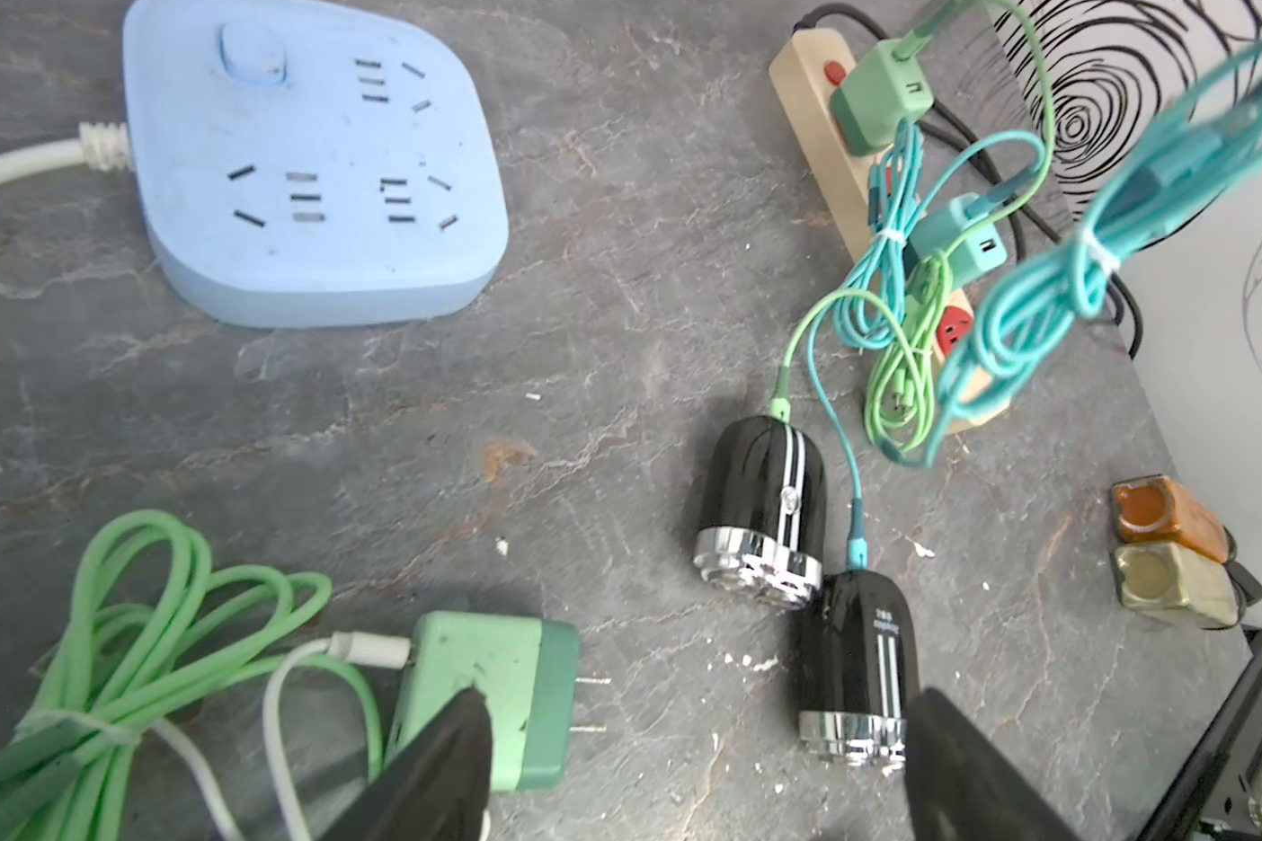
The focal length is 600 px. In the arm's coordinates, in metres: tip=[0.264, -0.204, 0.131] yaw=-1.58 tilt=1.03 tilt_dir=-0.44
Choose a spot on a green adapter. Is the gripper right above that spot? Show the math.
Green adapter: pixel (512, 658)
Going straight down, the gripper lands at: (470, 684)
Error right in the picture ≈ 0.003 m
Error up in the picture ≈ 0.007 m
Picture right, in the arm's axes = (cos(yaw), sin(yaw)) = (cos(-1.58), sin(-1.58)) = (-0.009, -1.000)
Picture up, in the arm's axes = (-sin(yaw), cos(yaw)) = (1.000, -0.009)
Move = error right × picture right + error up × picture up = 0.003 × (-0.009, -1.000) + 0.007 × (1.000, -0.009) = (0.007, -0.003) m
Target = tip + move = (0.264, -0.204) + (0.007, -0.003) = (0.271, -0.207) m
Length of the move = √(0.007² + (-0.003)²) = 0.008 m
Lined up (within 0.02 m)? 0.008 < 0.02, so yes
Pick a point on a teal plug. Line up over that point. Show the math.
Teal plug: pixel (937, 231)
Going straight down, the gripper lands at: (470, 684)
Error right in the picture ≈ 0.193 m
Error up in the picture ≈ 0.201 m
Picture right, in the arm's axes = (cos(yaw), sin(yaw)) = (cos(-1.58), sin(-1.58)) = (-0.009, -1.000)
Picture up, in the arm's axes = (-sin(yaw), cos(yaw)) = (1.000, -0.009)
Move = error right × picture right + error up × picture up = 0.193 × (-0.009, -1.000) + 0.201 × (1.000, -0.009) = (0.199, -0.195) m
Target = tip + move = (0.264, -0.204) + (0.199, -0.195) = (0.463, -0.399) m
Length of the move = √(0.199² + (-0.195)²) = 0.279 m
Lined up before the move (within 0.02 m)? 0.279 ≥ 0.02, so no
